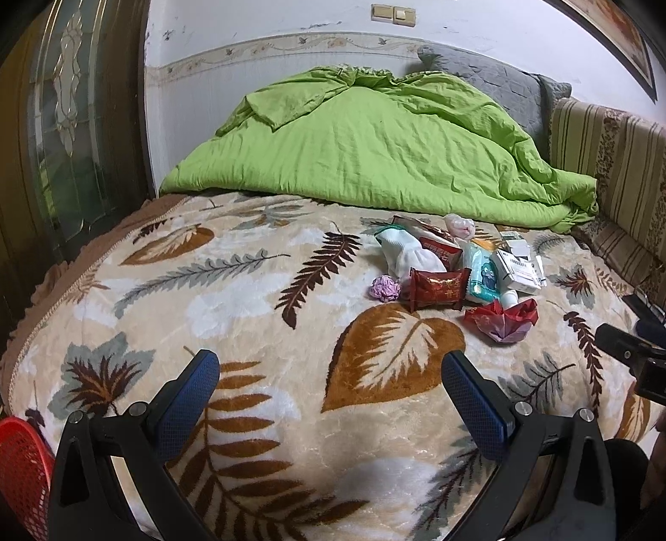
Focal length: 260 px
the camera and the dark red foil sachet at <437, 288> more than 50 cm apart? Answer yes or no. no
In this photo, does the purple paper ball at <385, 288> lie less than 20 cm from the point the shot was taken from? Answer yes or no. no
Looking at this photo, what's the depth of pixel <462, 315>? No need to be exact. around 27 cm
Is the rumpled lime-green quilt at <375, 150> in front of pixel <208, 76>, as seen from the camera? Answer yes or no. yes
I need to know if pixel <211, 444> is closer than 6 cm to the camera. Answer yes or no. no
